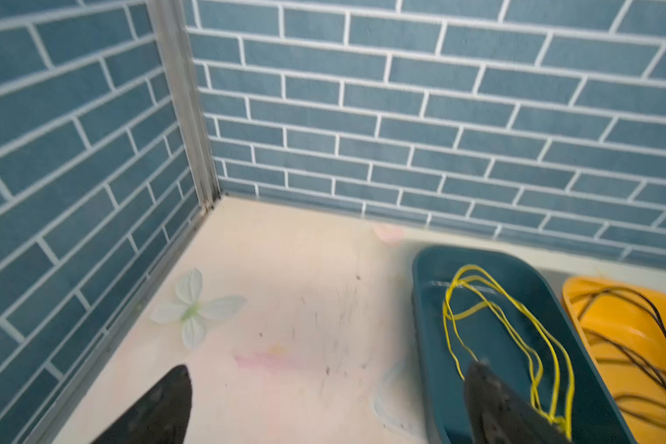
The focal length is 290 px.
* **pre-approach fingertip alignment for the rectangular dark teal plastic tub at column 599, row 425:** 9.8 inches to the right, then 7.5 inches down
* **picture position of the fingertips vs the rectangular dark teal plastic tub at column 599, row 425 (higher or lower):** higher
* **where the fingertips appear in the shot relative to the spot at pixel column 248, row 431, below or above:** above
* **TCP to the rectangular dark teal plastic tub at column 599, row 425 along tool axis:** 3.4 inches
